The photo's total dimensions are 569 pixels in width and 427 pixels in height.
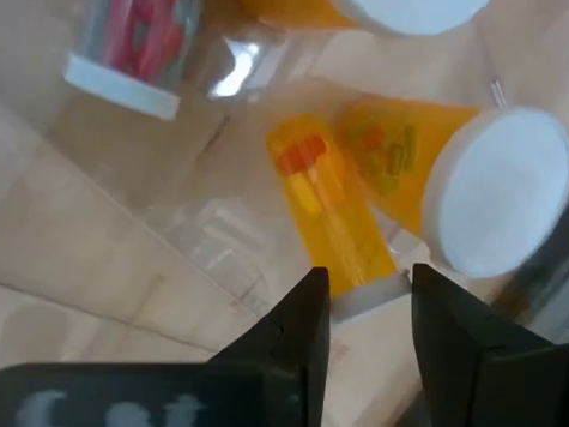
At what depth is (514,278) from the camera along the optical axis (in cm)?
22.6

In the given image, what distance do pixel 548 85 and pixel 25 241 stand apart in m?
0.24

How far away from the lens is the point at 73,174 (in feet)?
0.42

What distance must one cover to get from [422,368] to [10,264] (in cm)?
12.9

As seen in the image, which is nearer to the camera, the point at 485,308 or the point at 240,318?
the point at 485,308

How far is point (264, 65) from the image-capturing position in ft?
0.44

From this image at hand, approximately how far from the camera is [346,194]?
12.3 cm

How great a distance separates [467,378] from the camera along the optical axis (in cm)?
6.2

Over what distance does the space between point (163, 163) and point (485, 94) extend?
14.4cm

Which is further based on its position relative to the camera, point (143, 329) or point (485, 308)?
point (143, 329)

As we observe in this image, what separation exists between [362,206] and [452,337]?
60 mm

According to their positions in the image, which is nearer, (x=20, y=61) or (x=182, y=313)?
(x=20, y=61)

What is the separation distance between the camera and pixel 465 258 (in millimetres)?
95

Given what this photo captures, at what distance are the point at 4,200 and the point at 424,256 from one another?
174mm

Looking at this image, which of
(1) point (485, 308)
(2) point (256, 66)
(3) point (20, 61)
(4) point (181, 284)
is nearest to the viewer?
(1) point (485, 308)

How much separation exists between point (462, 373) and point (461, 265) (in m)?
0.04

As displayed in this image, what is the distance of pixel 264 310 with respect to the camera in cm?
17.2

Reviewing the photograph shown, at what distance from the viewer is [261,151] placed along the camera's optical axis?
14.5 centimetres

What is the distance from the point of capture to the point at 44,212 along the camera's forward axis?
0.13 m

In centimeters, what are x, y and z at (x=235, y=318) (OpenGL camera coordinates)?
(-2.1, -4.5, -16.8)

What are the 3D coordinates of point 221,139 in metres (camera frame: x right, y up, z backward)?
(-0.022, 0.026, -0.139)

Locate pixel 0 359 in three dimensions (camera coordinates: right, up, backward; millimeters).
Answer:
(-97, -50, -140)

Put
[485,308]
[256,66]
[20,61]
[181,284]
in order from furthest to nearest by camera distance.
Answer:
[181,284], [256,66], [20,61], [485,308]
